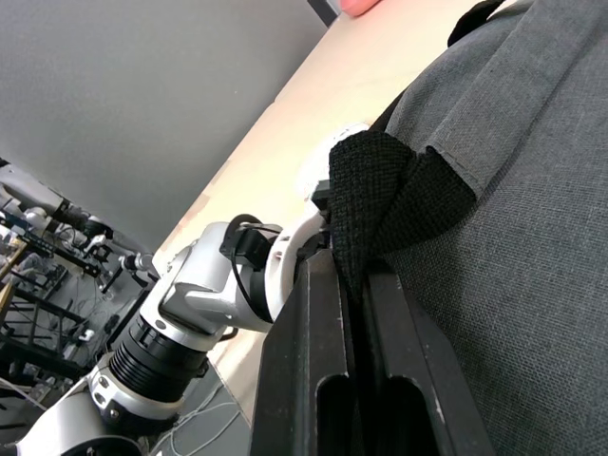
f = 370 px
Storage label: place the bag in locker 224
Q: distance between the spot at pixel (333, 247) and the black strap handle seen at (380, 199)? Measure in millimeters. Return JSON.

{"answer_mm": 18}

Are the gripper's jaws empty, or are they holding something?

Holding a black strap

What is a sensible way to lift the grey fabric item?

Grip the strap firmly and lift slowly

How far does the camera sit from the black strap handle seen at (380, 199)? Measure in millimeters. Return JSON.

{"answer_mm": 92}

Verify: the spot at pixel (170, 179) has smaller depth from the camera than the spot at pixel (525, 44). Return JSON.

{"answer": false}

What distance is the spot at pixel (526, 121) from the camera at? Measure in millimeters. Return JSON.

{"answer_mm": 109}

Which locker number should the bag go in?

Locker 224

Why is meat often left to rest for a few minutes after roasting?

Resting helps the meat keep its juices when it is sliced.

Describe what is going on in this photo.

A black gripper holds a black woven strap attached to a grey fabric item on a light wooden tabletop. Another white and silver robot arm is beside the table. A grey wall and a cluttered area with more equipment are in the background.

